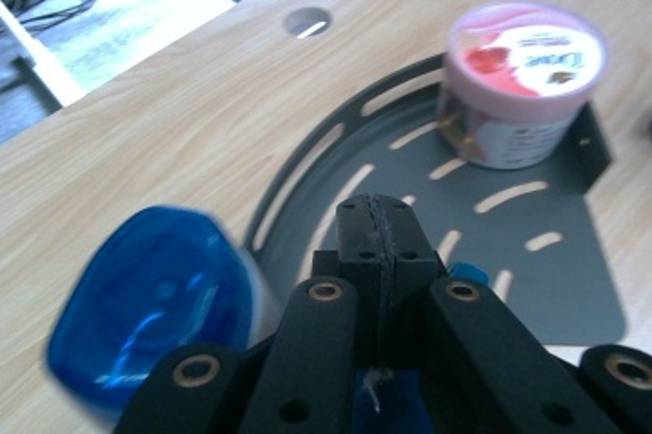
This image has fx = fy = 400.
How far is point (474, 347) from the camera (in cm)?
5.9
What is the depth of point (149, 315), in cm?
8.0
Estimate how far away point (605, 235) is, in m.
0.256
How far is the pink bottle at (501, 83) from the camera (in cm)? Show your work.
Actual size ≈ 8.5 cm
Edge pixels: (445, 77), (589, 94)
Apparent size = √((589 - 445)² + (94 - 77)²) = 145 px
Depth = focal length · actual size / apparent size = 400 · 8.5 / 145 = 23.4 cm
